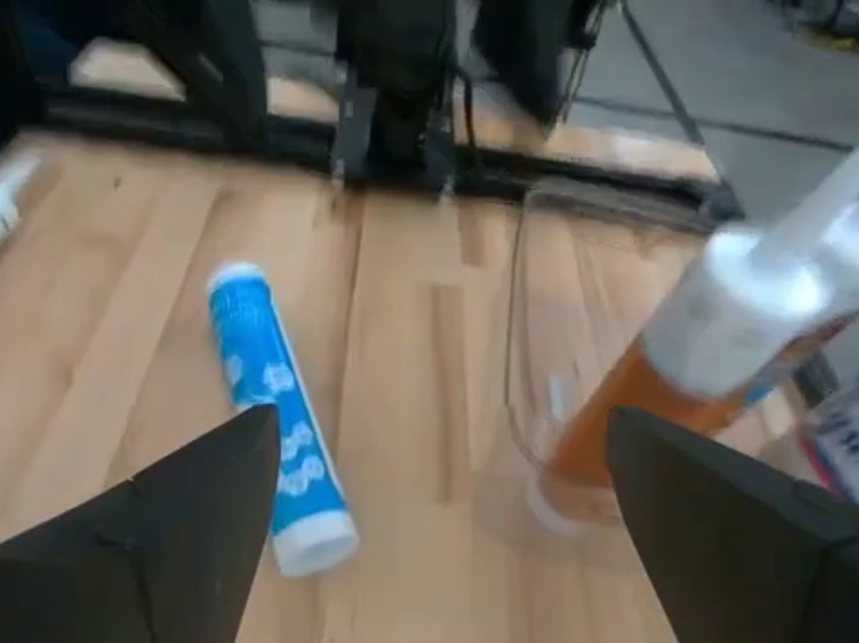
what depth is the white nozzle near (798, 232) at 21.5 cm
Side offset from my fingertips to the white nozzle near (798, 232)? Right 14.0 cm
